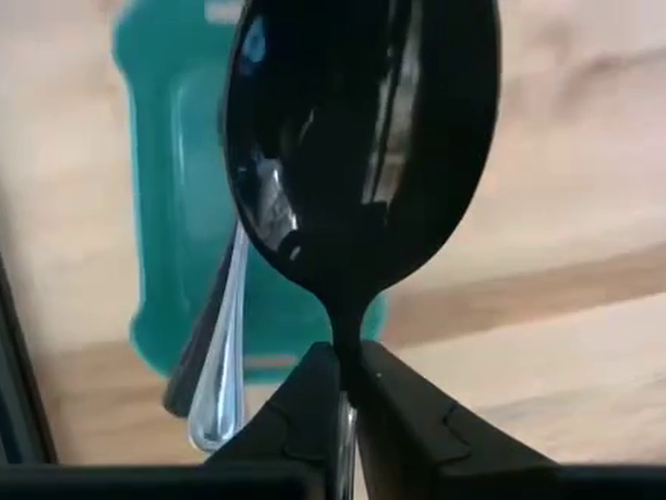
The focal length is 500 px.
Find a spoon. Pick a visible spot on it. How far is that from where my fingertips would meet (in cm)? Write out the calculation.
Where the fingertips would meet: at (350, 365), depth: about 11.0 cm
Spoon: at (365, 76), depth: about 8.5 cm
Ahead = object depth - fingertip depth = 8.5 - 11.0 = -2.5 cm
Right of the fingertips: about 0.0 cm
Down from the fingertips: about -5.4 cm
Distance = sqrt(ahead^2 + right^2 + down^2) = sqrt((-2.5)^2 + 0.0^2 + (-5.4)^2) = 6.0 cm
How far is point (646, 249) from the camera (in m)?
0.275
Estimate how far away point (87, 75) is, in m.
0.241
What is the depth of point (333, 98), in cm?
8.7
